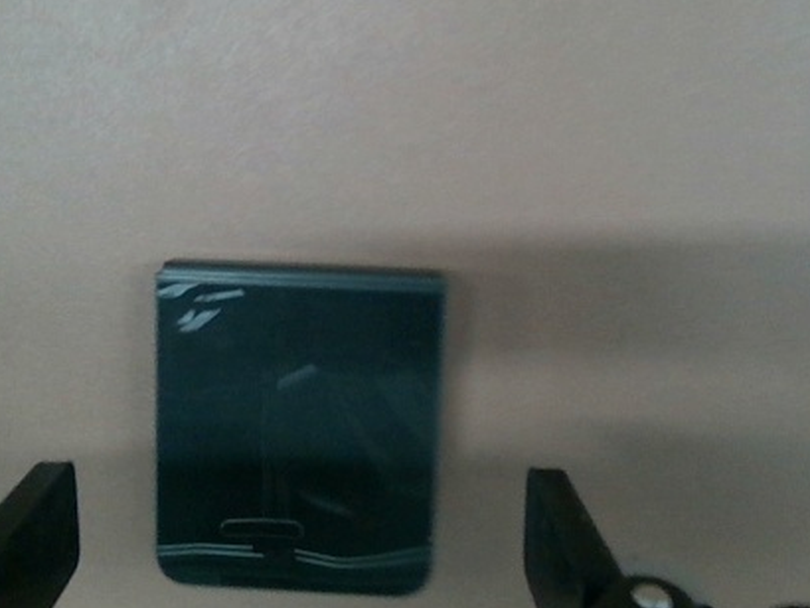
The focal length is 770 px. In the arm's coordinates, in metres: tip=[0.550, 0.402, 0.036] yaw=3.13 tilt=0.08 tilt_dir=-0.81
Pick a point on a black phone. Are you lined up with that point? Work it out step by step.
Black phone: at (297, 423)
Spot straight below the gripper: (321, 438)
Error right in the picture: about -0.006 m
Error up in the picture: about 0.004 m
Picture right, in the arm's axes = (cos(yaw), sin(yaw)) = (cos(3.13), sin(3.13)) = (-1.000, 0.012)
Picture up, in the arm's axes = (-sin(yaw), cos(yaw)) = (-0.012, -1.000)
Move = error right * picture right + error up * picture up = -0.006 * (-1.000, 0.012) + 0.004 * (-0.012, -1.000) = (0.006, -0.004) m
Goal = tip + move = (0.550, 0.402) + (0.006, -0.004) = (0.556, 0.398) m
Length of the move = sqrt(0.006^2 + (-0.004)^2) = 0.007 m
Lined up (within 0.02 m)? 0.007 < 0.02, so yes
